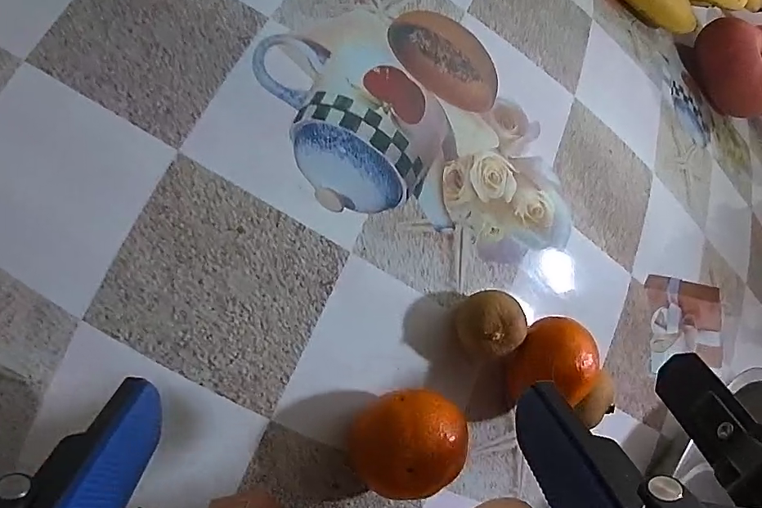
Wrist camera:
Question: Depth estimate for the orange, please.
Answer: 5.3 inches or so.

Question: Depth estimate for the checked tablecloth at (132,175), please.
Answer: 5.8 inches or so.

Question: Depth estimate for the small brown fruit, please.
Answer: 6.3 inches or so.

